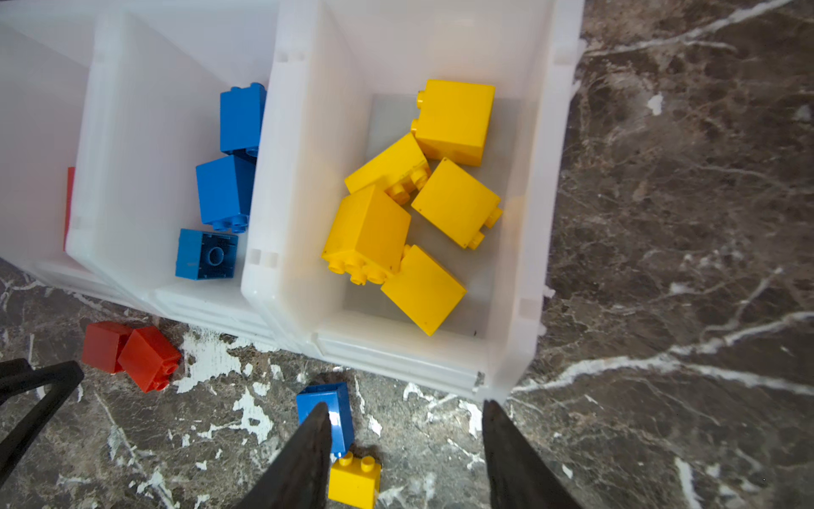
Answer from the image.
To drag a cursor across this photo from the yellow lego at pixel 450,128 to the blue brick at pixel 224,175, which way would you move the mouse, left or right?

left

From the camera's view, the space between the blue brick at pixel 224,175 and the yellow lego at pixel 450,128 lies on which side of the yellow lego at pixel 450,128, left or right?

left

